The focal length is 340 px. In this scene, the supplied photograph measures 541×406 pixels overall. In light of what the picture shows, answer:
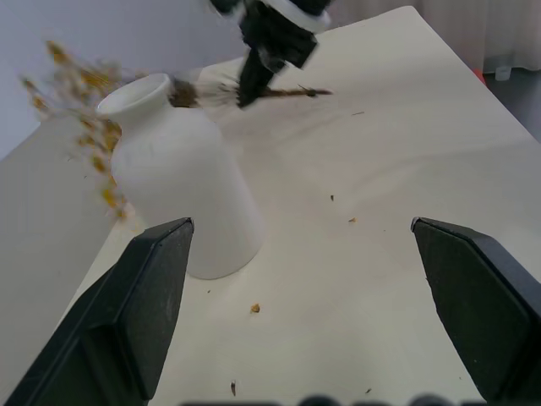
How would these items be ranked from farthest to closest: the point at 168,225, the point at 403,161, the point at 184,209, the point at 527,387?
the point at 403,161
the point at 184,209
the point at 168,225
the point at 527,387

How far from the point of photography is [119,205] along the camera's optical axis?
1.258 feet

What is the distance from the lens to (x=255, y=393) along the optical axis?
18.8cm

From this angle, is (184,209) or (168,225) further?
(184,209)

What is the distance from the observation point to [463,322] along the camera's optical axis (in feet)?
0.254

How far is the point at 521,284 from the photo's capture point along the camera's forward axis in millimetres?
63

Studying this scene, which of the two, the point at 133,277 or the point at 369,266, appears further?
the point at 369,266

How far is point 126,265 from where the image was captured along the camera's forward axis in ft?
0.231

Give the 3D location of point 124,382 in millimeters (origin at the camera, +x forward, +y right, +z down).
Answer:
(65, -29, 35)

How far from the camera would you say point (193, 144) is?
201 mm

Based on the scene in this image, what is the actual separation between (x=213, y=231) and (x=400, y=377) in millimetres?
141

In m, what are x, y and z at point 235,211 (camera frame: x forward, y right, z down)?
(0.238, -0.025, 0.005)

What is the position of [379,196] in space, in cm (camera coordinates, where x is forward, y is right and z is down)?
(26.8, 8.7, -0.6)

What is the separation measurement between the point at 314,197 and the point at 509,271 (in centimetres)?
22.6

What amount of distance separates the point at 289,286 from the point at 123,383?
175mm

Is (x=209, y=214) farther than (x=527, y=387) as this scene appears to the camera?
Yes

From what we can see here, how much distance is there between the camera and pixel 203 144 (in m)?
0.205

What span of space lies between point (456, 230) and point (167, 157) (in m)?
0.158

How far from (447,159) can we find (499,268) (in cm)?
23.5

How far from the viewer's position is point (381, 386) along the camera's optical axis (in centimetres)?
16.9

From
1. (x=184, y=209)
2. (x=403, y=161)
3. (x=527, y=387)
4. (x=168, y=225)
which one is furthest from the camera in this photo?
(x=403, y=161)

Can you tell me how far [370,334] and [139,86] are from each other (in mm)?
207

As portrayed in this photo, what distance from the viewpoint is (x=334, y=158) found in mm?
321
